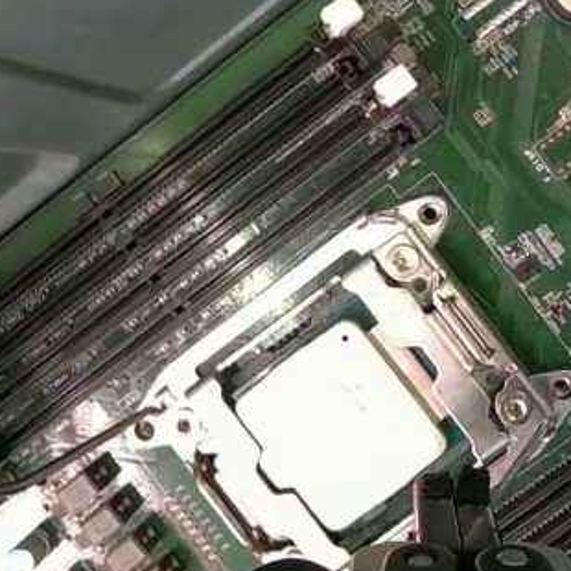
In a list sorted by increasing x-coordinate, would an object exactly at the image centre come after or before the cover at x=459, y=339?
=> before
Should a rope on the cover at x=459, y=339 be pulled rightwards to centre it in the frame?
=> no
